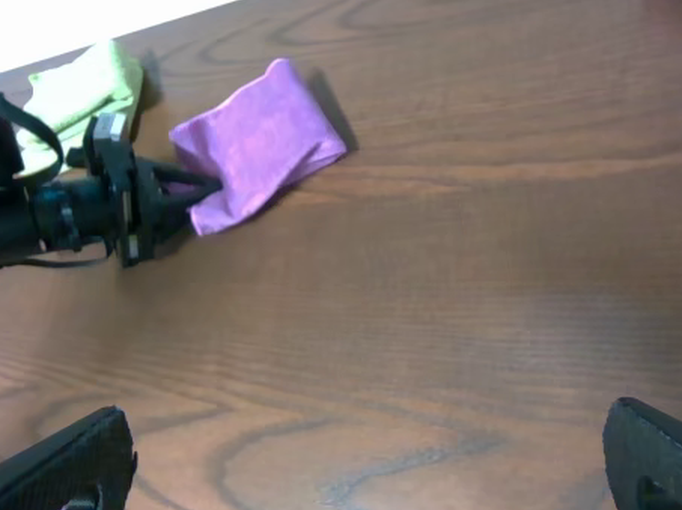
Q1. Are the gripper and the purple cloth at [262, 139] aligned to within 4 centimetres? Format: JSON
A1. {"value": false}

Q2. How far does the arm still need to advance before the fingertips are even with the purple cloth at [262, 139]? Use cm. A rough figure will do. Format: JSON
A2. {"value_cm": 37}

